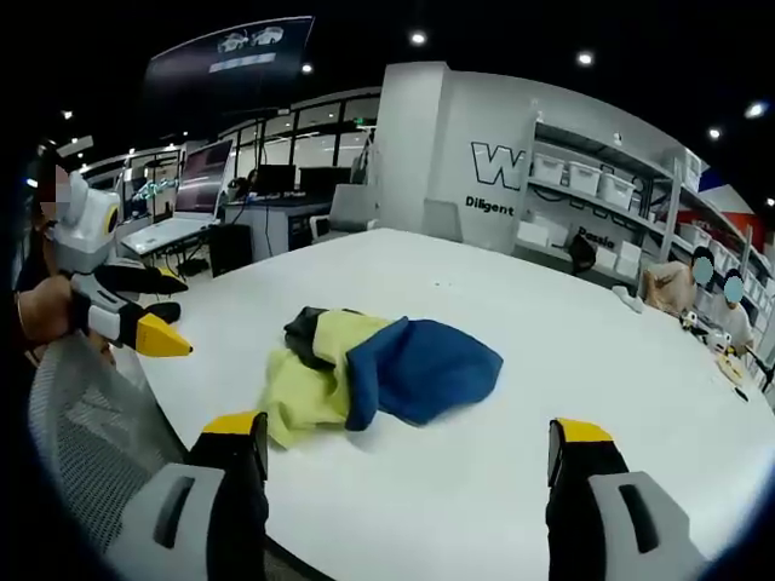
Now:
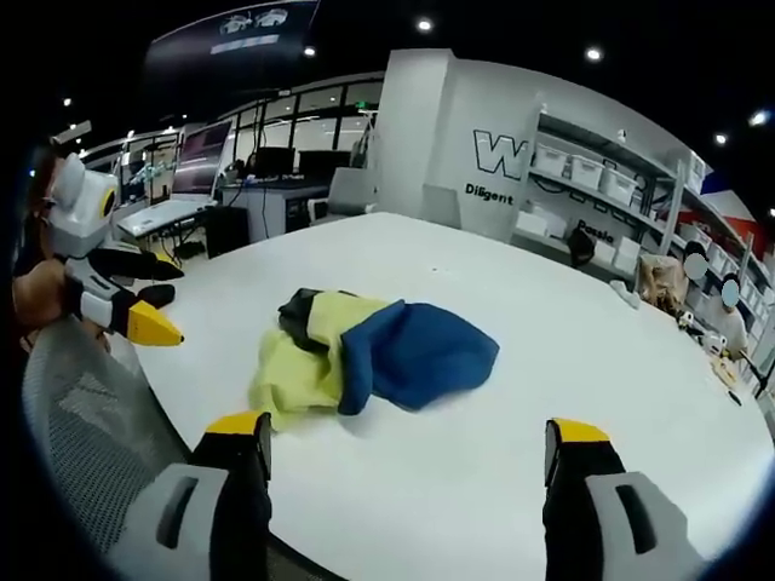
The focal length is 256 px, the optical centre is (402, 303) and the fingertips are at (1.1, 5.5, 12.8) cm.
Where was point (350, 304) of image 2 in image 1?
[355, 322]
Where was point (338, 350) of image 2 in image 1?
[344, 367]
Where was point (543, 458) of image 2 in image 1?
[546, 460]
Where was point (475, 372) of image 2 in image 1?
[479, 385]
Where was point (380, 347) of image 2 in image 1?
[386, 364]
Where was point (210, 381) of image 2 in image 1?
[217, 399]
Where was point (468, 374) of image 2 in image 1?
[472, 388]
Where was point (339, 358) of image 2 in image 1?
[345, 376]
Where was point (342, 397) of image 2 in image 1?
[349, 413]
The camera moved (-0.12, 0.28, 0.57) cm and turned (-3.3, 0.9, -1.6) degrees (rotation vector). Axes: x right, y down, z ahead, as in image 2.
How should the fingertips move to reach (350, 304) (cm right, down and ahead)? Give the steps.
Same point in image 1: (355, 322)
Lens distortion: small
Without the rotation = (355, 322) rotated by (3.3, -0.9, 1.6) degrees = (351, 306)
Shift in y = 306 − 304 = 2 px, too small to triangulate
Depth ≈ 32.6 cm
Right of the camera = (x − centre x) × depth ÷ focal length = (350 − 402) × 32.6 ÷ 256 = -6.6 cm
Down from the camera = (y − centre y) × depth ÷ focal length = (304 − 303) × 32.6 ÷ 256 = 0.1 cm
From the fingertips = (right, down, depth) − fingertips = (-6.6, 0.1, 32.6) − (1.1, 5.5, 12.8) = (-7.7, -5.4, 19.8) cm
Between the fingers? no
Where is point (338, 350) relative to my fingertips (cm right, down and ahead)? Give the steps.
Same point in image 1: (344, 367)
Lens distortion: small
Without the rotation = (344, 367) rotated by (3.3, -0.9, 1.6) degrees = (339, 350)
Shift in x = 339 − 338 = 1 px, too small to triangulate
Depth ≈ 24.7 cm
Right of the camera ≈ -6.4 cm
Down from the camera ≈ 4.7 cm
From the fingertips = (right, down, depth) − fingertips = (-6.4, 4.7, 24.7) − (1.1, 5.5, 12.8) = (-7.5, -0.8, 11.9) cm
Between the fingers? no
